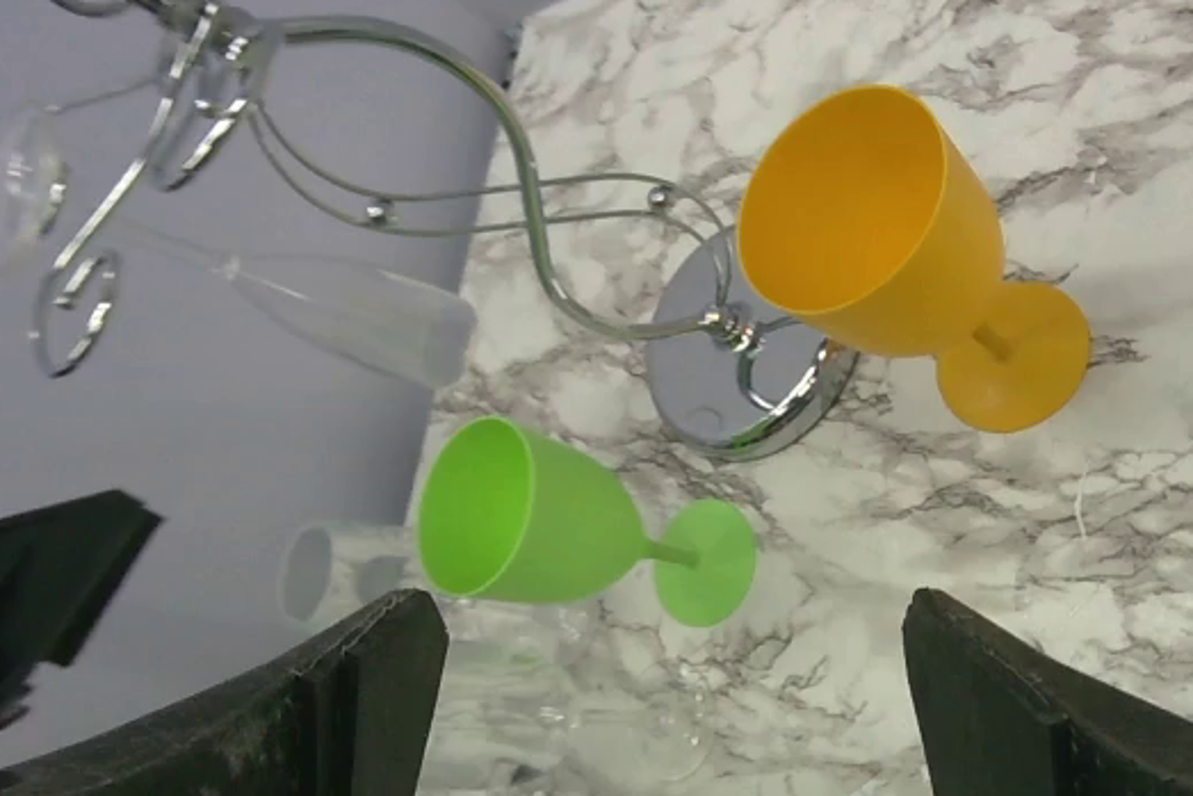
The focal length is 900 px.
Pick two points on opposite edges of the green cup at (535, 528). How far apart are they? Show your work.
Actual size: about 18.3 cm
Endpoints: (424, 486), (738, 604)
Size in the image = sqrt((738 - 424)^2 + (604 - 486)^2) = 335 px
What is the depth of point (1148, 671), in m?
0.362
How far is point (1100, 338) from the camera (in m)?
0.403
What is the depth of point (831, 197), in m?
0.341
